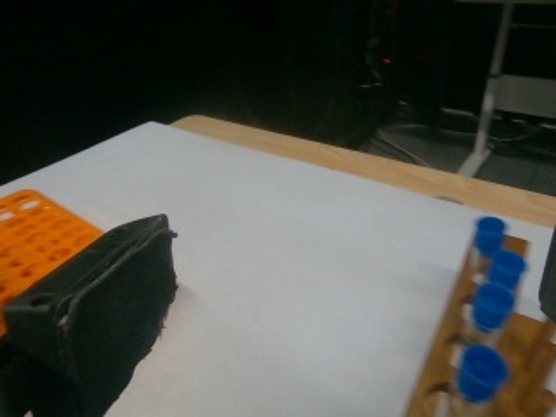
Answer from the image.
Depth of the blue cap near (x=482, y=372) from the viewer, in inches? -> ~5.5 in
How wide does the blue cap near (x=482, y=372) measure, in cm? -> ~2.0 cm
